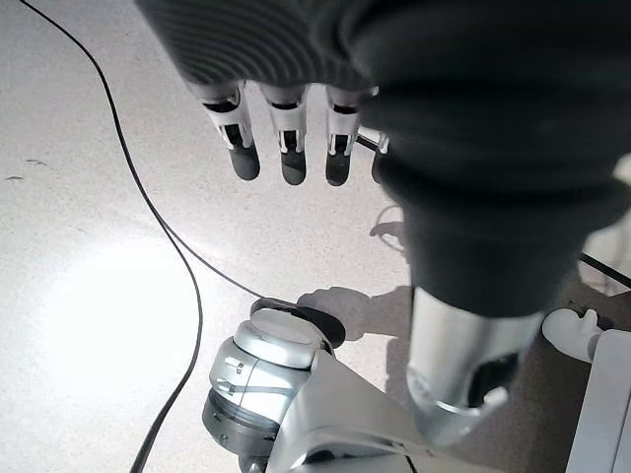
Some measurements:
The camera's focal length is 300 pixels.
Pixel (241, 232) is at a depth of 0.619 m.
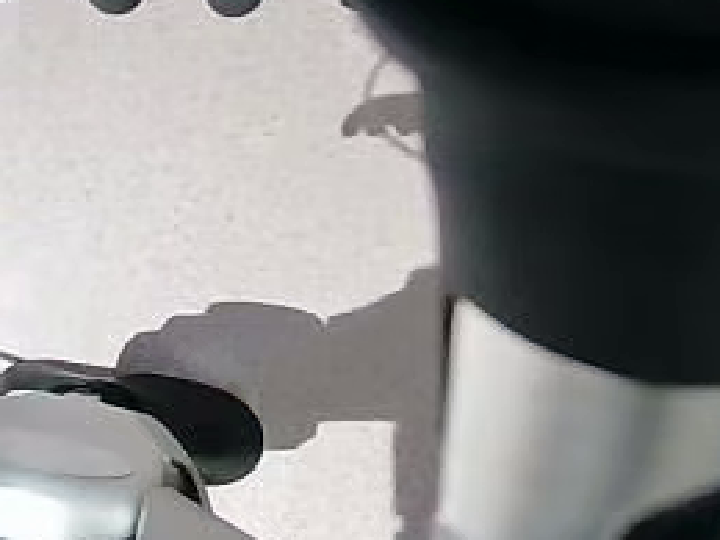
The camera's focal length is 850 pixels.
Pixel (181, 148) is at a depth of 0.624 m.
